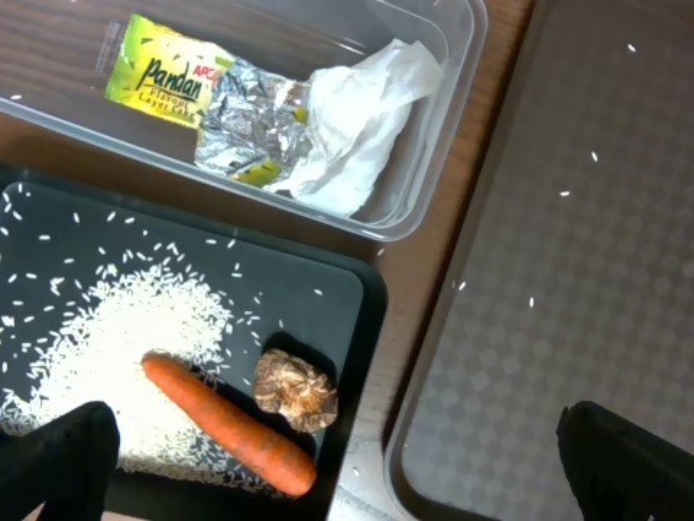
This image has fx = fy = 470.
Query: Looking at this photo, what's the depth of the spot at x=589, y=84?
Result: It's about 33.0 centimetres away.
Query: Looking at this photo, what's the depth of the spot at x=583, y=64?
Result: It's about 32.9 centimetres away.
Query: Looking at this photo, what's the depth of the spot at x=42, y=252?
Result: It's about 30.8 centimetres away.
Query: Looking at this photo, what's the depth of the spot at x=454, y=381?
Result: It's about 33.2 centimetres away.
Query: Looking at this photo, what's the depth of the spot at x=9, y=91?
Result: It's about 30.5 centimetres away.
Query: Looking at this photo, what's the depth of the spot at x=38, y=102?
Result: It's about 30.7 centimetres away.
